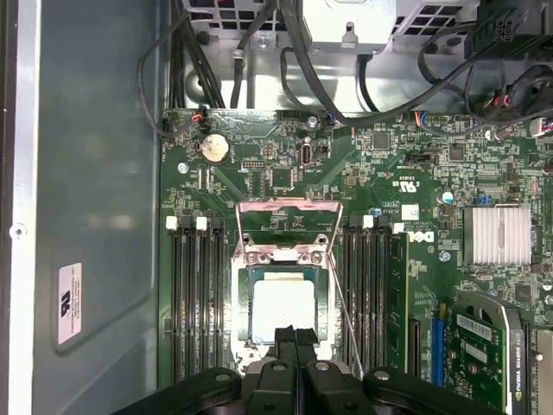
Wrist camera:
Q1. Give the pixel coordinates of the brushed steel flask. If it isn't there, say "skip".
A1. skip

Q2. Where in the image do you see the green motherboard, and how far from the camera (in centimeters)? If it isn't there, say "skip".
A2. 285,165, 26 cm

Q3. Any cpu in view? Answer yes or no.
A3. yes

